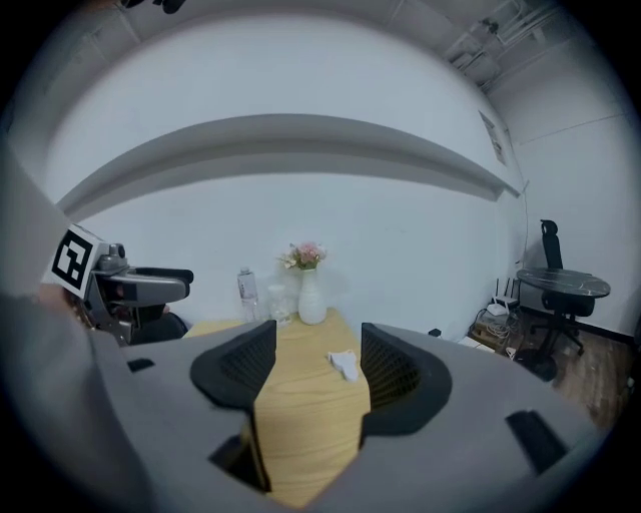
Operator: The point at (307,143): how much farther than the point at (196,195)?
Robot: Approx. 0.082 m
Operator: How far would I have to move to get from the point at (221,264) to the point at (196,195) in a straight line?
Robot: Approx. 0.306 m
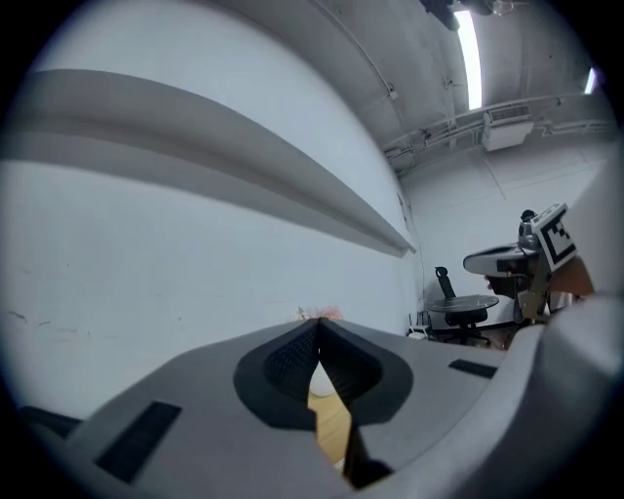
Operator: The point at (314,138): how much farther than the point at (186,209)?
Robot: Approx. 0.189 m
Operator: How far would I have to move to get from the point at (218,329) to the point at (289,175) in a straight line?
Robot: Approx. 0.527 m
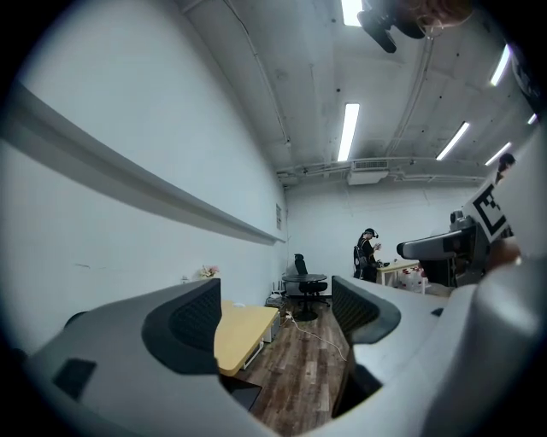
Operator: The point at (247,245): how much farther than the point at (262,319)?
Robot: Approx. 1.101 m
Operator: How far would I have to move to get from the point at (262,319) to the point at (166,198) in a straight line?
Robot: Approx. 0.983 m
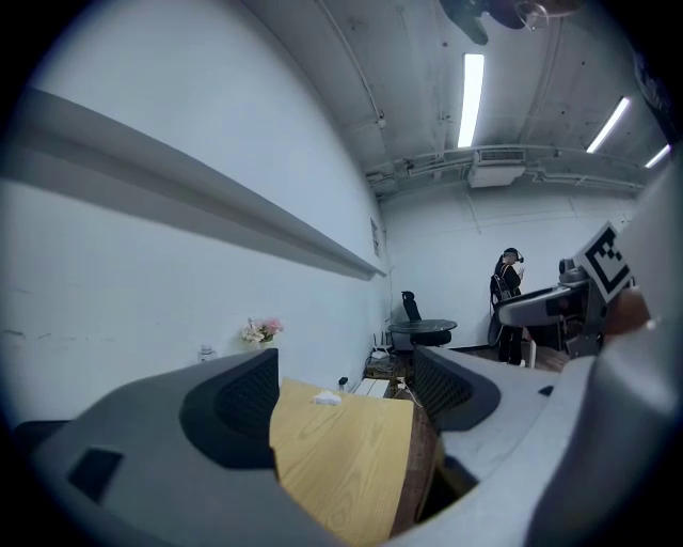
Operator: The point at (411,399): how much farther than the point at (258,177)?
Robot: Approx. 0.783 m
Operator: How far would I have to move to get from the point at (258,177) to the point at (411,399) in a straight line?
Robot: Approx. 2.094 m
